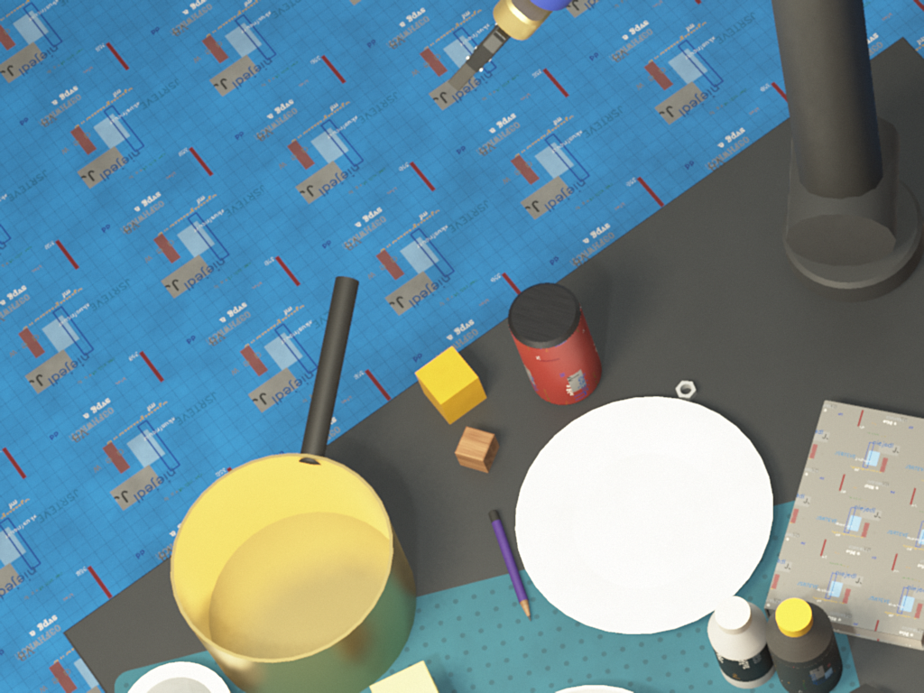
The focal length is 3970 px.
the can at (555, 343) observed depth: 3.51 metres
the pen at (510, 561) observed depth: 3.54 metres
pixel (591, 372) observed depth: 3.59 metres
the book at (859, 527) observed depth: 3.48 metres
pixel (161, 251) observed depth: 4.53 metres
the bottle at (741, 642) observed depth: 3.38 metres
measured depth of pixel (248, 651): 3.56 metres
